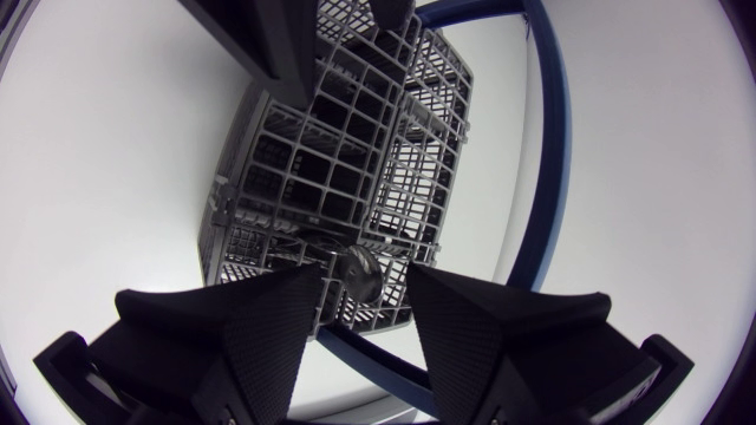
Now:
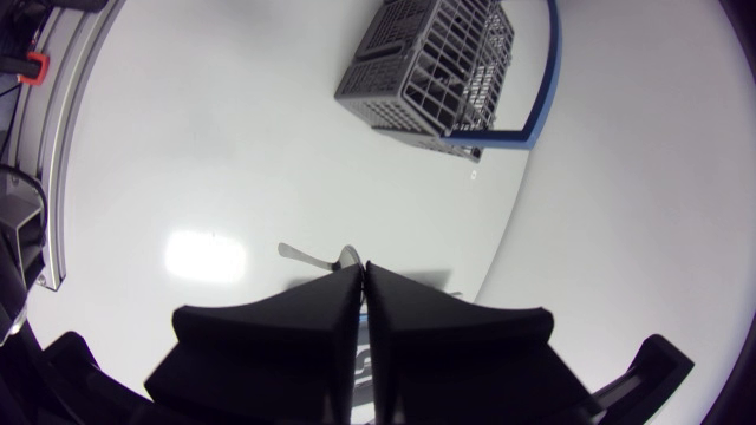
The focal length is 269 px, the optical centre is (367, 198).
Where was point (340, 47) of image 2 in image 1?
[183, 160]
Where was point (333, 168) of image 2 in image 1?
hidden
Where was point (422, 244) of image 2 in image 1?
hidden
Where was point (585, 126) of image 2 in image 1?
[578, 170]
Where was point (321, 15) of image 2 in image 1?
[152, 116]
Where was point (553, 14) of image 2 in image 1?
[543, 38]
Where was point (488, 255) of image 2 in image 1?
hidden
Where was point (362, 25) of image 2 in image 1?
[214, 113]
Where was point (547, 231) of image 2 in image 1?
hidden
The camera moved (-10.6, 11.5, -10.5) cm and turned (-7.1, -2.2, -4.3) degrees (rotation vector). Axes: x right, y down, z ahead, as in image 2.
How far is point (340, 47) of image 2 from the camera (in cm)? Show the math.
In image 1: (183, 160)
Lens distortion: too large to triangulate
Depth by eye ≈ 28.2 cm
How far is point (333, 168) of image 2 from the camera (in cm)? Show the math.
In image 1: hidden, so can't triangulate
Depth by eye ≈ 32.5 cm
